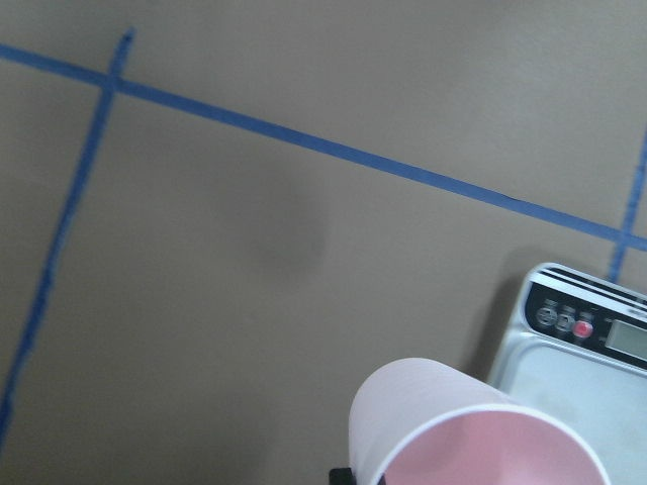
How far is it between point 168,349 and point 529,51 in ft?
1.13

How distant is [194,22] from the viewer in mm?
332

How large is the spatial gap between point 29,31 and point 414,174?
287 mm

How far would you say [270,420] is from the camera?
0.34 metres

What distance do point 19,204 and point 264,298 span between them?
0.18 meters

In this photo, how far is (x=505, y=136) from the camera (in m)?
0.35

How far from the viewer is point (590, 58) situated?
35.9 centimetres

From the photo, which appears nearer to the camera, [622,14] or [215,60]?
[215,60]

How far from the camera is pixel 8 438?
32.3 cm

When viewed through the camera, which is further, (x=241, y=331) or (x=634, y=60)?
(x=634, y=60)

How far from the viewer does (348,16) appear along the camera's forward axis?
0.34 metres

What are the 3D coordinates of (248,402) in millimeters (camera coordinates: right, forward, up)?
(-54, 338, -113)

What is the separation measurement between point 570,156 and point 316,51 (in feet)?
0.68

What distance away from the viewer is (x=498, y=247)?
1.161ft

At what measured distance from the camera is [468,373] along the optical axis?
353 millimetres

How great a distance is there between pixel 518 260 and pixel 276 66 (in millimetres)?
229

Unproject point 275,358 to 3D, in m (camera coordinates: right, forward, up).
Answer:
(-0.035, 0.339, -0.082)

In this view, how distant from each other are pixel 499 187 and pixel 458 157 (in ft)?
0.13

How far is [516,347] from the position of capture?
329mm

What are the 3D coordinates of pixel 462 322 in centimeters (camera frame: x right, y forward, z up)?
(10.4, 35.2, -5.8)

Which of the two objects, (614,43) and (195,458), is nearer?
(195,458)
